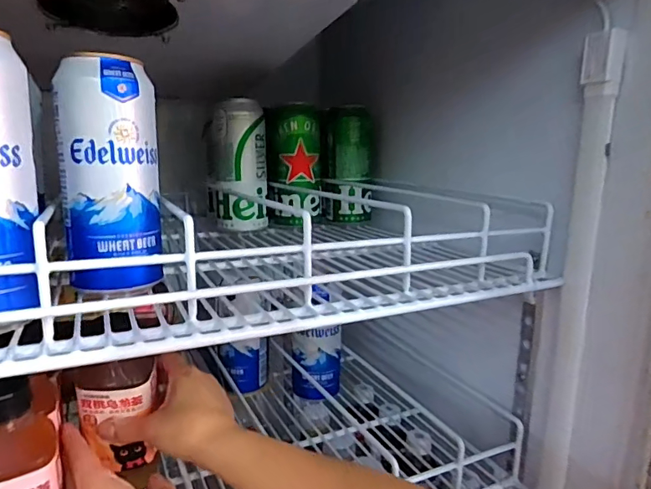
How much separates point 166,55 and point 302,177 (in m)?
0.261

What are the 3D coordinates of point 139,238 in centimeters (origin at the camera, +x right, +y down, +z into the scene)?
(-13.4, -0.5, 33.4)

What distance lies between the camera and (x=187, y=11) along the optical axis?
23.84 inches

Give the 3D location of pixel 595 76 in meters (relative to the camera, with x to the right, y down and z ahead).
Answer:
(0.216, -0.135, 0.374)

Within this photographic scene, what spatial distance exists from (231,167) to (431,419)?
1.361ft

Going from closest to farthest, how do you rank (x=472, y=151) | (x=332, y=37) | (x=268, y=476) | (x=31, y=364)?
(x=31, y=364)
(x=268, y=476)
(x=472, y=151)
(x=332, y=37)

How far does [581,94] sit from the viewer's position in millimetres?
387

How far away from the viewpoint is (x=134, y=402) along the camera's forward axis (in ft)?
1.333

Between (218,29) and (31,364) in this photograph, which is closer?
(31,364)

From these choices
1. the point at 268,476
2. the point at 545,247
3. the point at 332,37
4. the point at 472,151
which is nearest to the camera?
the point at 268,476

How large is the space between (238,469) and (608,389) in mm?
324

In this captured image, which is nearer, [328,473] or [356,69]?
[328,473]

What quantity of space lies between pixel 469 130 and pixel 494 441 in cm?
36.0

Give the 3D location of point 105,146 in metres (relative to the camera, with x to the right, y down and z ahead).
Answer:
(-0.147, -0.066, 0.310)

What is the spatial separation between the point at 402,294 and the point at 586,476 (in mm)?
263

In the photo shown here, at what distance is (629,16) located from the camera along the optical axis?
35.6 cm

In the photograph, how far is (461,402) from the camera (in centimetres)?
57.3

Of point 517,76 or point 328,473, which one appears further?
point 517,76

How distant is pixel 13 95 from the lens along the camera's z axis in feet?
0.863

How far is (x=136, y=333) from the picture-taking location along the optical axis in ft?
0.912

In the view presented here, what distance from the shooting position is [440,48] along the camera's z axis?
577 millimetres

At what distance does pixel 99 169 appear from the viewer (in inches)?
12.27

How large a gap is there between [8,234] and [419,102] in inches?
20.17
